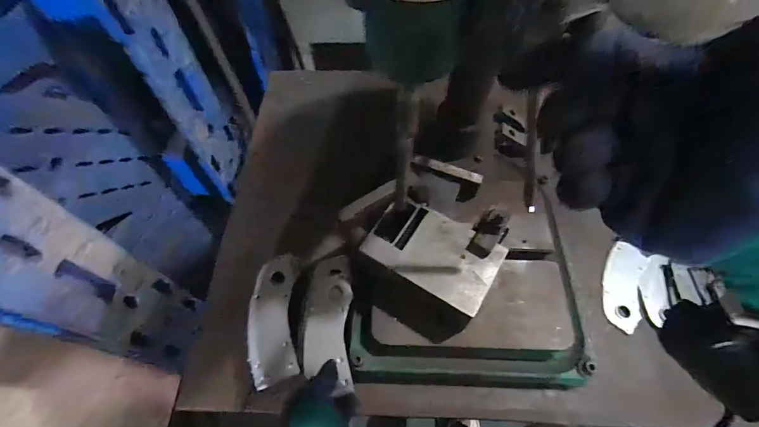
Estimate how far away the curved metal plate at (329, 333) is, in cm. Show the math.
Endpoints: (335, 256), (336, 394)
Physical size: about 20.8 cm
Size in the image = sqrt((336 - 335)^2 + (394 - 256)^2) = 138 px
Focal length: about 360 px
Depth = focal length * physical size / size in the image = 360 * 20.8 / 138 = 54.3 cm
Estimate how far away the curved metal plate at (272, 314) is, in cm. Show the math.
Endpoints: (273, 257), (273, 385)
Physical size: about 18.9 cm
Size in the image = 385 - 257 = 128 px
Depth = focal length * physical size / size in the image = 360 * 18.9 / 128 = 53.2 cm
